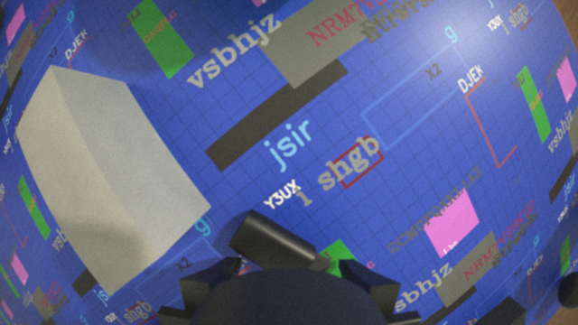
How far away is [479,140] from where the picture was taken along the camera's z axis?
0.12 m

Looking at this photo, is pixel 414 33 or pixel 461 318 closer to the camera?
pixel 414 33

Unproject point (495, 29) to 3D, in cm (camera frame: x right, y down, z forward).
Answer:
(13.6, -8.8, 11.0)

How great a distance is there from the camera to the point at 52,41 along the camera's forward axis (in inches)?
4.42

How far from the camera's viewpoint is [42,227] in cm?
13.1

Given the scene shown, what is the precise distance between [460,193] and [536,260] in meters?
0.13

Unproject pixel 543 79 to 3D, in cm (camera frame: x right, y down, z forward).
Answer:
(19.2, -6.2, 11.2)

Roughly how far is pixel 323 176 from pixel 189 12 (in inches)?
4.49

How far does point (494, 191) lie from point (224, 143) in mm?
166

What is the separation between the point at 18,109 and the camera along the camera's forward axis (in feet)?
0.39

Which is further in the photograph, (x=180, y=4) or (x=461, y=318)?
(x=461, y=318)

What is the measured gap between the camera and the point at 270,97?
0.388 feet

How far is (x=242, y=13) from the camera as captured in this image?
0.369 feet

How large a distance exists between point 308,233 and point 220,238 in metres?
0.05

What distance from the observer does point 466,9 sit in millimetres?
109

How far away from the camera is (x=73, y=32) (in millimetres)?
112
